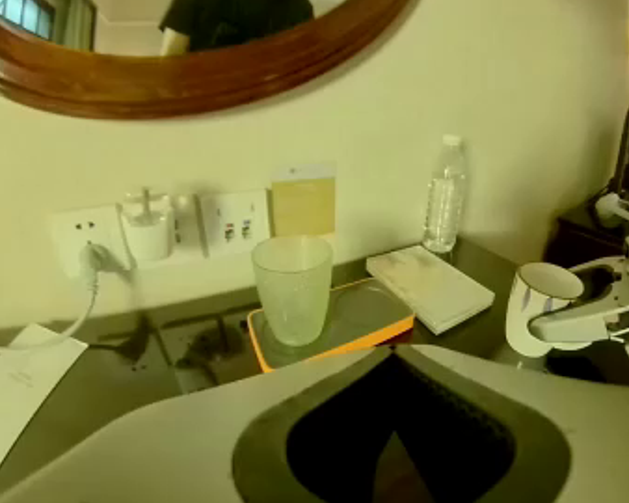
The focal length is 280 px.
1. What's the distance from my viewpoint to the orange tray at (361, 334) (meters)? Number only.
0.308
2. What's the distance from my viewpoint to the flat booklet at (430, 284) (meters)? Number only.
0.385
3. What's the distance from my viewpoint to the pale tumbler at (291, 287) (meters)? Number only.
0.258
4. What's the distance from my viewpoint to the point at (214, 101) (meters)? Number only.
0.302
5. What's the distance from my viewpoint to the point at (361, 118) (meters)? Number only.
0.400
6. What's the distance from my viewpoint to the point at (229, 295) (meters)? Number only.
0.425
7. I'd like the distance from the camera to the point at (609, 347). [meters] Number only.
0.237
